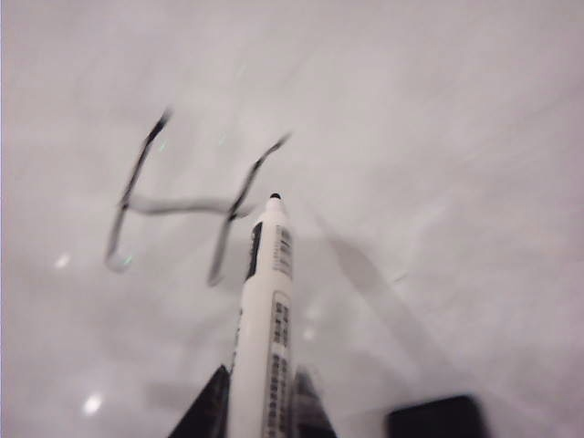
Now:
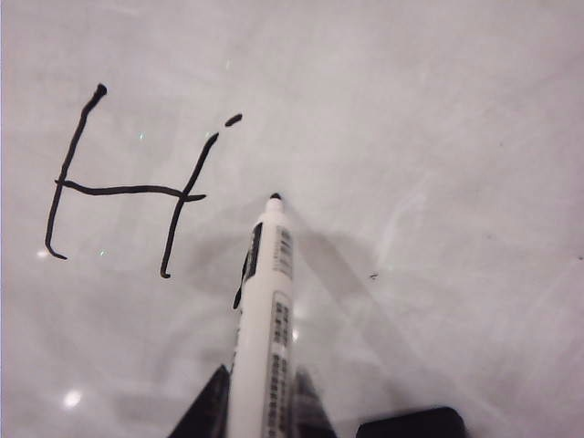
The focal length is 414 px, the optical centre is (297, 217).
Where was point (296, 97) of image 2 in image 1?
[329, 126]
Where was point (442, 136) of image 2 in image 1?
[457, 156]
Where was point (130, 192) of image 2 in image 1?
[182, 211]
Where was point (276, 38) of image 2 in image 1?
[312, 78]
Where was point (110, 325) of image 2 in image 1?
[161, 330]
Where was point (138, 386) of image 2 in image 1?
[185, 386]
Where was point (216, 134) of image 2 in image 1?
[260, 159]
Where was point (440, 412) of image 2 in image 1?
[462, 400]
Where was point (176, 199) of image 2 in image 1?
[223, 216]
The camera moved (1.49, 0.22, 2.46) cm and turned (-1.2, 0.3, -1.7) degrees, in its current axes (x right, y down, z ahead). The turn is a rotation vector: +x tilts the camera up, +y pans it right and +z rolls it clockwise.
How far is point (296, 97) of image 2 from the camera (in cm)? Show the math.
Match in image 1: (329, 126)
Lens distortion: small
Without the rotation = (329, 126) rotated by (1.2, -0.3, 1.7) degrees = (330, 118)
Disparity in x = 330 − 296 = 34 px
Pixels from centre = 330 − 297 = 33 px
Depth = (focal length × move right − pixels from centre × move ahead) / disparity = (414 × 1.49 − 33 × 2.46) / 34 = (616.86 − 81.18) / 34 = 535.68 / 34 = 15.8 cm
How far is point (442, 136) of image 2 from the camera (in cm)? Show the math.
Match in image 1: (457, 156)
Lens distortion: small
Without the rotation = (457, 156) rotated by (1.2, -0.3, 1.7) degrees = (457, 152)
Disparity in y = 152 − 136 = 16 px
Pixels from centre = 152 − 217 = -65 px
Depth = (focal length × move down − pixels from centre × move ahead) / disparity = (414 × 0.22 − (-65) × 2.46) / 16 = (91.08 − (-159.9)) / 16 = 250.98 / 16 = 15.7 cm
